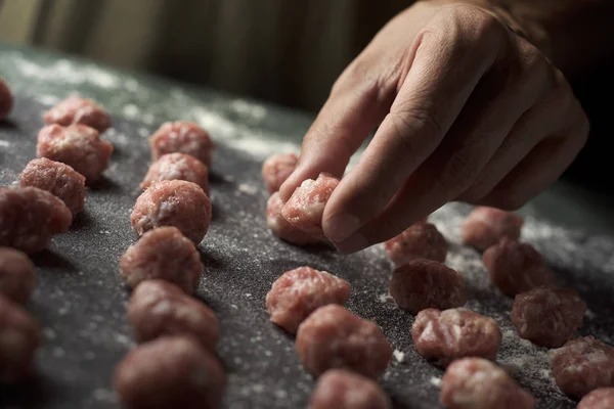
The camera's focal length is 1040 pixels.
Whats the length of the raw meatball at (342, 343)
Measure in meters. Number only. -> 0.031
